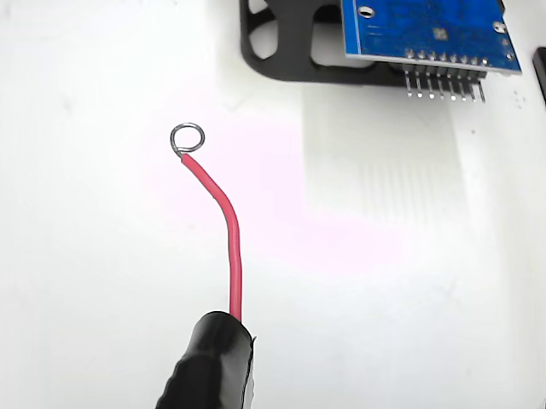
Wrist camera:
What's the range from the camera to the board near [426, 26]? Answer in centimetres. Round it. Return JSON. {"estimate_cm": 27}
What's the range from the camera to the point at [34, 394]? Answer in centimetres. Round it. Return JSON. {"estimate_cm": 25}
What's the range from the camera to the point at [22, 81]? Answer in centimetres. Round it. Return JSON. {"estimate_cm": 36}
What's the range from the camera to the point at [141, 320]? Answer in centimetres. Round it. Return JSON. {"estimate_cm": 28}
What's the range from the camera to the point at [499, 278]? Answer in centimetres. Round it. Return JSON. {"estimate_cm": 29}
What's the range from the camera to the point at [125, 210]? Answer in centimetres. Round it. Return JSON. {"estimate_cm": 31}
